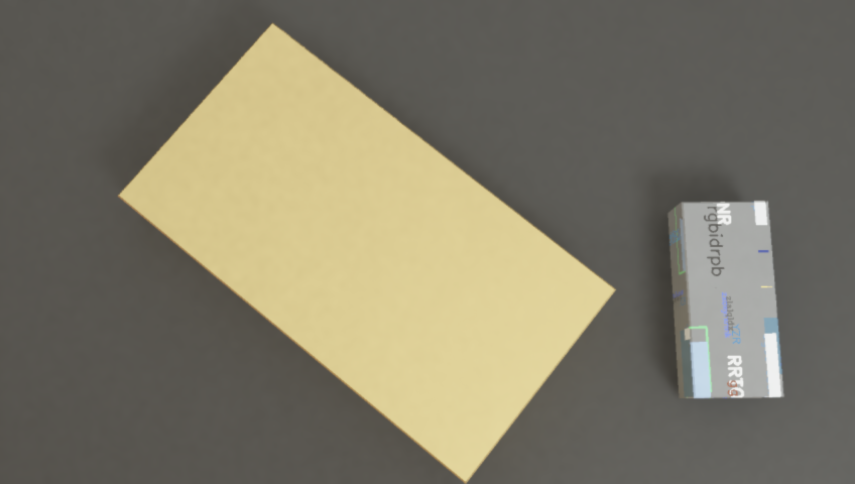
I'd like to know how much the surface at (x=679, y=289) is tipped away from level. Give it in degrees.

90°

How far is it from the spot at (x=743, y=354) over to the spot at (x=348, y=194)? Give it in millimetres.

221 mm

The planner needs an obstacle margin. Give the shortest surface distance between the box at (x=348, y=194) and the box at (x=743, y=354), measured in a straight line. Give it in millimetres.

40 mm

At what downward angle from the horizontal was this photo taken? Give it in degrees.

79°

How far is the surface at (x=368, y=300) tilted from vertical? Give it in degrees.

90°

